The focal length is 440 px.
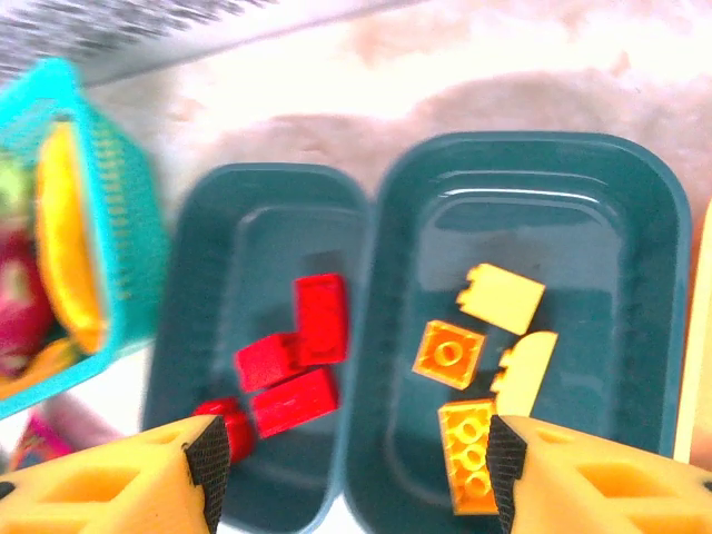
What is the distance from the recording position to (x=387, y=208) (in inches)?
10.74

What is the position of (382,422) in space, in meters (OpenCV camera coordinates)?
(0.018, 0.106, 0.309)

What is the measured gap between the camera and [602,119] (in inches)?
11.36

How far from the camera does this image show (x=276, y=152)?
384 mm

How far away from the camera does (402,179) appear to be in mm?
272

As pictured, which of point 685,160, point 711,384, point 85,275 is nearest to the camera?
point 711,384

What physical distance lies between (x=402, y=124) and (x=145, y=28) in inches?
10.20

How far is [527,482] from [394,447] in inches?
9.96

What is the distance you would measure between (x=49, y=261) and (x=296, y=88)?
0.264m

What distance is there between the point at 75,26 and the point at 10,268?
0.229m

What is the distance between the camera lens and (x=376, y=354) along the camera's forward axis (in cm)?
28.5

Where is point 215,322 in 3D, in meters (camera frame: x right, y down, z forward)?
(-0.120, 0.043, 0.374)

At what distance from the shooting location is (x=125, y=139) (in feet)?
1.297

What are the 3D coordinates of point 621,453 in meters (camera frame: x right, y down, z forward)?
(0.044, 0.030, 0.071)

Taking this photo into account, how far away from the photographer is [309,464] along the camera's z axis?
334 millimetres

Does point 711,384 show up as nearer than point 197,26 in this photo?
Yes

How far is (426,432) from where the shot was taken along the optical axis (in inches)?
11.98

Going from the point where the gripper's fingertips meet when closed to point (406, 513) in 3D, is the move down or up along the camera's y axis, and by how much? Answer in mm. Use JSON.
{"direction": "down", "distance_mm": 116}

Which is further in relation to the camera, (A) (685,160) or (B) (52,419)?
(B) (52,419)

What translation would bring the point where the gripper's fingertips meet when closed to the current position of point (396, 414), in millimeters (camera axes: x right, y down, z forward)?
(28, 67, 219)

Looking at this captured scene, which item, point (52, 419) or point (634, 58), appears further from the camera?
point (52, 419)

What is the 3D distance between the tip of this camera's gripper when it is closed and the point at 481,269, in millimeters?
197

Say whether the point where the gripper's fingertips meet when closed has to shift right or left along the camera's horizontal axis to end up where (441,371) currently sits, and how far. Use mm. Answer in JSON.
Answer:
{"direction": "right", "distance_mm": 51}

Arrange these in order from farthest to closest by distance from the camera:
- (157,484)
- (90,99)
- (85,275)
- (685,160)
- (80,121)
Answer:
(90,99)
(85,275)
(80,121)
(685,160)
(157,484)

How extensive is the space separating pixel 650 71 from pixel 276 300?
0.311m

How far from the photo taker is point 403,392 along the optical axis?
31.3 centimetres

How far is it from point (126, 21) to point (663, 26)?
426 millimetres
